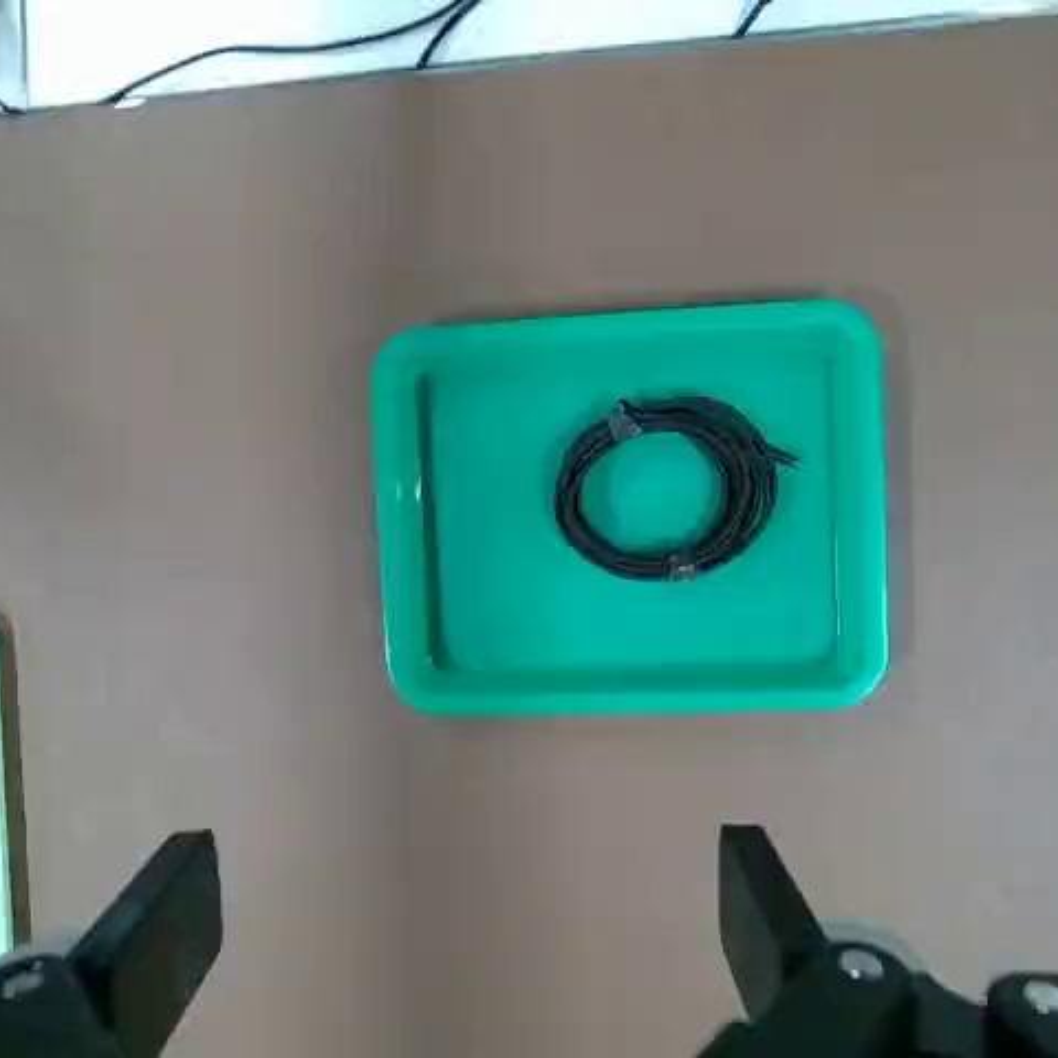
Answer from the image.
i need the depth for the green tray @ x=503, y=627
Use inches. 23.9
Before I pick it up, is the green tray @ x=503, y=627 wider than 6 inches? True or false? true
